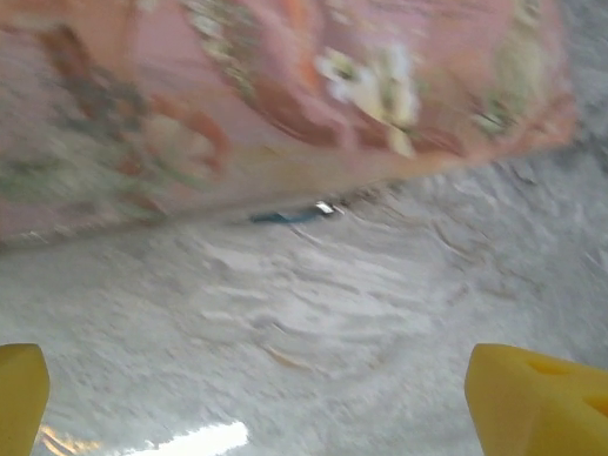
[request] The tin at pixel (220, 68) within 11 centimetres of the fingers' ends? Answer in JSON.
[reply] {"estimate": true}
